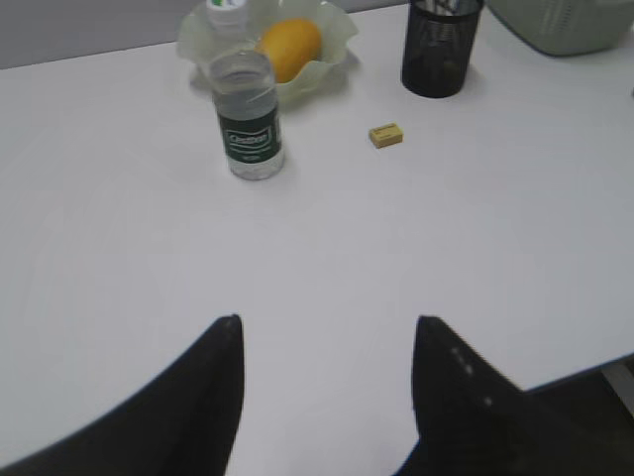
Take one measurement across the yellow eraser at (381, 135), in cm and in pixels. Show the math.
Real size ≈ 3.4 cm
Edge pixels: (371, 139), (401, 130)
Apparent size = sqrt((401 - 371)^2 + (139 - 130)^2) = 31 px
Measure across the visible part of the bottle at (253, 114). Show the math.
Real size ≈ 5.1 cm
Edge pixels: (218, 119), (276, 111)
Apparent size = sqrt((276 - 218)^2 + (119 - 111)^2) = 59 px
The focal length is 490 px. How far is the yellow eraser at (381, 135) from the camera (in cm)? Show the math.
Depth = focal length * real size / apparent size = 490 * 3.4 / 31 = 53.7 cm
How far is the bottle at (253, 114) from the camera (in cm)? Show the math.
Depth = focal length * real size / apparent size = 490 * 5.1 / 59 = 42.4 cm
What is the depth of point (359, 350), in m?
0.35
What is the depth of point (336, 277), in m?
0.40
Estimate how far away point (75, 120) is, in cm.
53.8
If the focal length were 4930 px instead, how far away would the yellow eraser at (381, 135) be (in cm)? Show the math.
Depth = focal length * real size / apparent size = 4930 * 3.4 / 31 = 540.7 cm
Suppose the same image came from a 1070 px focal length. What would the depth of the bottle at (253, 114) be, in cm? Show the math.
Depth = focal length * real size / apparent size = 1070 * 5.1 / 59 = 92.5 cm
